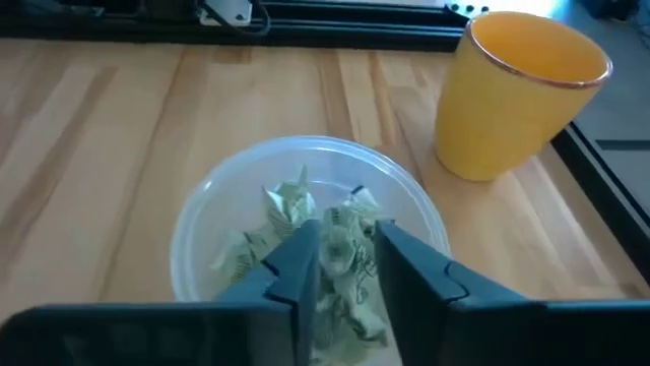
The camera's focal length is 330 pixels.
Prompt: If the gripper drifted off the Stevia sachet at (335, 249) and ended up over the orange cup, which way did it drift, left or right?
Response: right

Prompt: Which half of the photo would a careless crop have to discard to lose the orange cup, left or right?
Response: right

